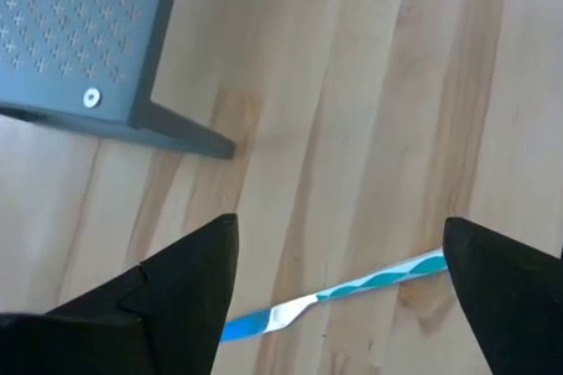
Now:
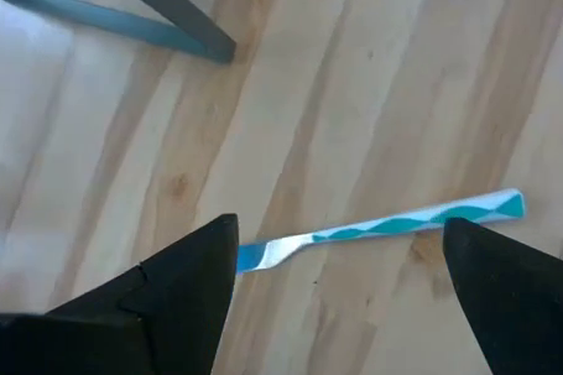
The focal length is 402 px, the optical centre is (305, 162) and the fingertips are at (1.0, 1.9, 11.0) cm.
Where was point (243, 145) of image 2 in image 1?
[250, 224]
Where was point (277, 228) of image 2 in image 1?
[286, 292]
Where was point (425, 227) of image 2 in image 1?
[406, 277]
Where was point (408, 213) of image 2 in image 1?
[392, 267]
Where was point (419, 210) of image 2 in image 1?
[401, 263]
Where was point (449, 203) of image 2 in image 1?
[424, 255]
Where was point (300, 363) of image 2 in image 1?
out of view
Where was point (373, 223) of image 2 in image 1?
[364, 279]
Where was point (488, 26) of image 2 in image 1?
[434, 108]
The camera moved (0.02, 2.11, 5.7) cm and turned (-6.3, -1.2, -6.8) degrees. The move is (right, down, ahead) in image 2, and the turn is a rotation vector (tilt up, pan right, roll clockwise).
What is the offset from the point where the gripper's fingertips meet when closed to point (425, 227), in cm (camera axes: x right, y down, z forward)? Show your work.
Match in image 1: (406, 277)
Lens distortion: small
With the camera's turn undone = (406, 277) rotated by (6.3, 1.2, 6.8) degrees = (401, 242)
Parallax in x = 401 - 425 = -24 px
Pixels from centre = 401 - 305 = 96 px
Depth = (focal length × move right - pixels from centre × move ahead) / parallax = (402 × 0.02 - 96 × 5.7) / (-24) = (8.04 - 547.2) / (-24) = -539.16 / (-24) = 22.5 cm
Right of the camera = (x - centre x) × depth / focal length = (425 - 305) × 22.5 / 402 = 6.7 cm
Down from the camera = (y - centre y) × depth / focal length = (227 - 162) × 22.5 / 402 = 3.6 cm
From the fingertips = (right, down, depth) - fingertips = (6.7, 3.6, 22.5) - (1.0, 1.9, 11.0) = (5.7, 1.7, 11.5) cm
Between the fingers? no
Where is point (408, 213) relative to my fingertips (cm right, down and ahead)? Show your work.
Match in image 1: (392, 267)
Lens distortion: small
With the camera's turn undone = (392, 267) rotated by (6.3, 1.2, 6.8) degrees = (388, 231)
Parallax in x = 388 - 408 = -20 px
Pixels from centre = 388 - 305 = 83 px
Depth = (focal length × move right - pixels from centre × move ahead) / parallax = (402 × 0.02 - 83 × 5.7) / (-20) = (8.04 - 473.1) / (-20) = -465.06 / (-20) = 23.3 cm
Right of the camera = (x - centre x) × depth / focal length = (408 - 305) × 23.3 / 402 = 6.0 cm
Down from the camera = (y - centre y) × depth / focal length = (213 - 162) × 23.3 / 402 = 3.0 cm
From the fingertips = (right, down, depth) - fingertips = (6.0, 3.0, 23.3) - (1.0, 1.9, 11.0) = (5.0, 1.1, 12.3) cm
Between the fingers? no
